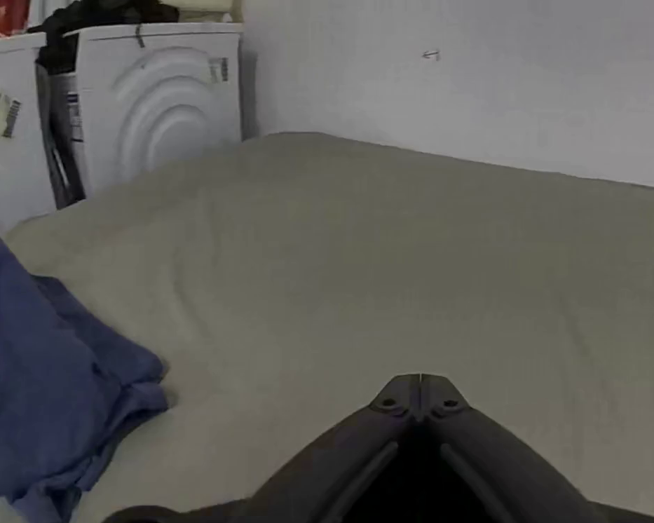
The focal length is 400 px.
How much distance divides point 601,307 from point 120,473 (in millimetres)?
468

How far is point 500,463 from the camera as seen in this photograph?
6.7 cm

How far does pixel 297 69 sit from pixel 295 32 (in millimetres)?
122

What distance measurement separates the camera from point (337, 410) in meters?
0.294

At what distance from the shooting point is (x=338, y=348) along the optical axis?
1.165 ft

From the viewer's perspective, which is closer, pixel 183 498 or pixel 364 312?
pixel 183 498

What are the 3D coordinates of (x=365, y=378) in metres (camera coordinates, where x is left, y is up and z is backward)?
(-0.029, -0.096, -0.321)

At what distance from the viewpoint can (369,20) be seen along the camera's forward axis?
3.257 feet

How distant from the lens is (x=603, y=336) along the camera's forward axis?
321 mm

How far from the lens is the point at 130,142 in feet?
2.917

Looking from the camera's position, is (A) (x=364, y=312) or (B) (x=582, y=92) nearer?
(A) (x=364, y=312)

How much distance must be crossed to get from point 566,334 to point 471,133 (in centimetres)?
78.7

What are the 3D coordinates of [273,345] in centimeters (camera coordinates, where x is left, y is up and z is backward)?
(5.0, -7.6, -36.1)

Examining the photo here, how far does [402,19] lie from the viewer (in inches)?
37.06

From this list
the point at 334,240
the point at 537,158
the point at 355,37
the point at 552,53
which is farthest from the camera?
the point at 355,37

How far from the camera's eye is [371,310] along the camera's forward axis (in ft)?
1.312

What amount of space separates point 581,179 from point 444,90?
0.438m

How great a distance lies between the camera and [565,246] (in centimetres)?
49.2

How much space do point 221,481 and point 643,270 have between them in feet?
1.736

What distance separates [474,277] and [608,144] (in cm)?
70.5

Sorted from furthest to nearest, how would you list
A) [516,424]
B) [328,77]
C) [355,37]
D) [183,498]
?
[328,77]
[355,37]
[516,424]
[183,498]

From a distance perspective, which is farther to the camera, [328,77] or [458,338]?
[328,77]

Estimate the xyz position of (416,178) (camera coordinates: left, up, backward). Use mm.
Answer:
(-179, 169, -783)
